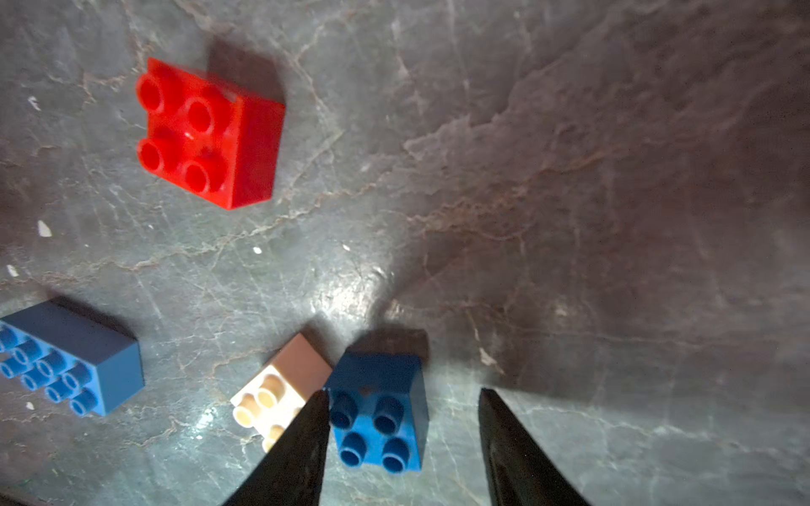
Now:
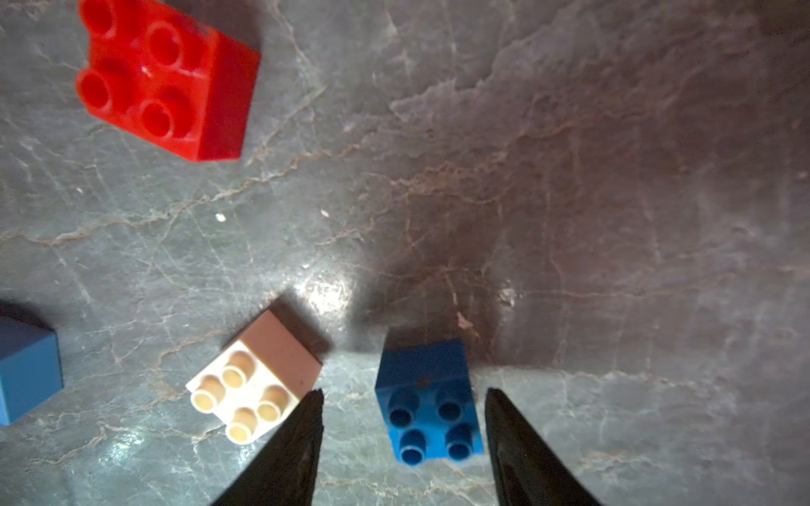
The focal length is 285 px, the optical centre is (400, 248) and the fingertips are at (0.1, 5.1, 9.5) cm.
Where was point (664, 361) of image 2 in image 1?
[733, 421]
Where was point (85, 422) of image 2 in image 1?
[160, 415]
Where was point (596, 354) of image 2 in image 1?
[642, 405]
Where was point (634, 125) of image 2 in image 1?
[682, 153]
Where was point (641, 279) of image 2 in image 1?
[697, 325]
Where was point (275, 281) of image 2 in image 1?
[304, 307]
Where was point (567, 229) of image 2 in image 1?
[601, 268]
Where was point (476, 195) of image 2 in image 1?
[495, 231]
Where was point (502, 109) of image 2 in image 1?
[520, 142]
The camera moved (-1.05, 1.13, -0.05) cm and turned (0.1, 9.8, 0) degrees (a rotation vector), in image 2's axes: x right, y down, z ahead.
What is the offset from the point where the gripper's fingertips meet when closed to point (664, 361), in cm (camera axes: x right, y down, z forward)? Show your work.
In image 1: (733, 421)
Lens distortion: small
Corrected for the turn = (733, 421) rotated by (-0.1, -9.8, 0) degrees = (636, 395)
Parallax in y = 395 - 361 = 34 px
Pixels from centre = 395 - 248 = 147 px
Depth = (focal length × move down - pixels from centre × move ahead) / parallax = (285 × 1.13 - 147 × (-0.05)) / 34 = (322.05 - (-7.35)) / 34 = 329.4 / 34 = 9.7 cm
Right of the camera ≈ 9.0 cm
Down from the camera ≈ 3.6 cm
From the fingertips = (right, down, depth) - fingertips = (9.0, 3.6, 9.7) - (0.1, 5.1, 9.5) = (8.9, -1.5, 0.2) cm
Would the fingertips close on that exact spot? no
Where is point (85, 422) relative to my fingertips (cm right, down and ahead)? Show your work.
In image 1: (160, 415)
Lens distortion: small
Corrected for the turn = (160, 415) rotated by (-0.1, -9.8, 0) degrees = (61, 447)
Parallax in y = 447 - 422 = 25 px
Pixels from centre = 447 - 248 = 199 px
Depth = (focal length × move down - pixels from centre × move ahead) / parallax = (285 × 1.13 - 199 × (-0.05)) / 25 = (322.05 - (-9.95)) / 25 = 332 / 25 = 13.3 cm
Right of the camera ≈ -14.7 cm
Down from the camera ≈ 7.6 cm
From the fingertips = (right, down, depth) - fingertips = (-14.7, 7.6, 13.3) - (0.1, 5.1, 9.5) = (-14.8, 2.5, 3.8) cm
Would the fingertips close on that exact spot? no
